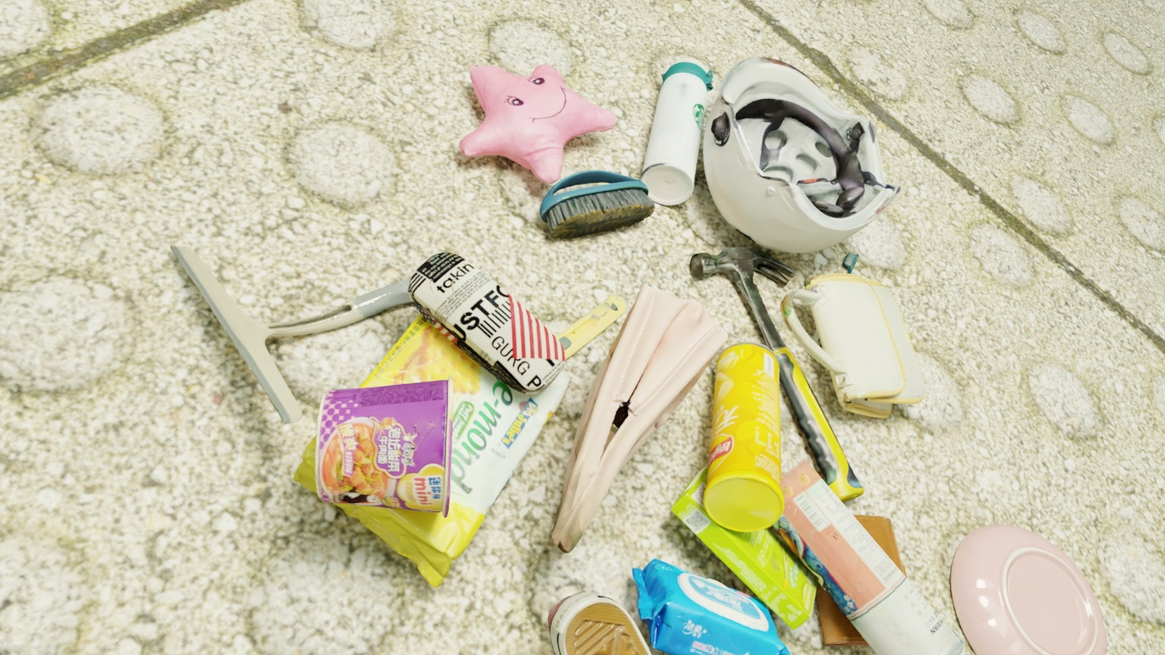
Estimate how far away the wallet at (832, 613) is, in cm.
84.7
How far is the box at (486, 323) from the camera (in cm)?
75.7
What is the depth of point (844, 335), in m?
0.925
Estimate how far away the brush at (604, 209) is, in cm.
96.8
